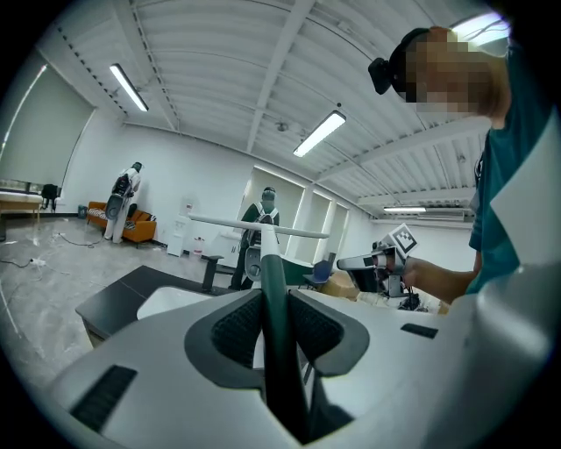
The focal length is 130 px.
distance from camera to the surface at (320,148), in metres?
2.43

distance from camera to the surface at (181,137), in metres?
2.56

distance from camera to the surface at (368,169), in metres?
2.47

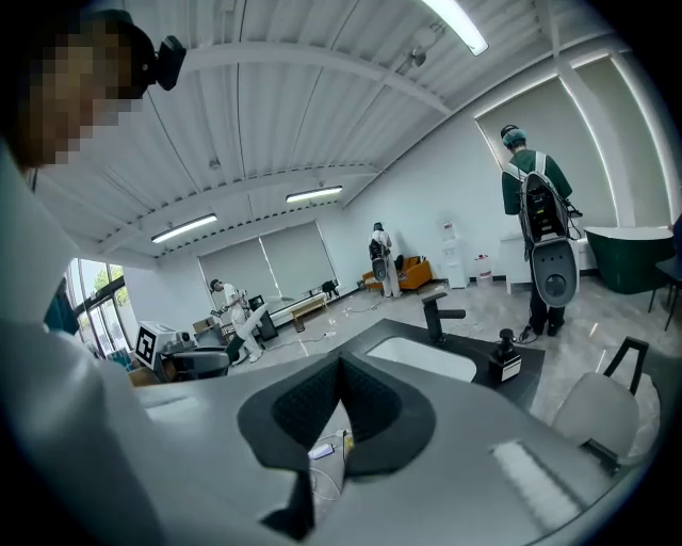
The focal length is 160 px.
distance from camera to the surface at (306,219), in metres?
4.78

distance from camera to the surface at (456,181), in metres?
2.20

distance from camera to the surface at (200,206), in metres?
1.97

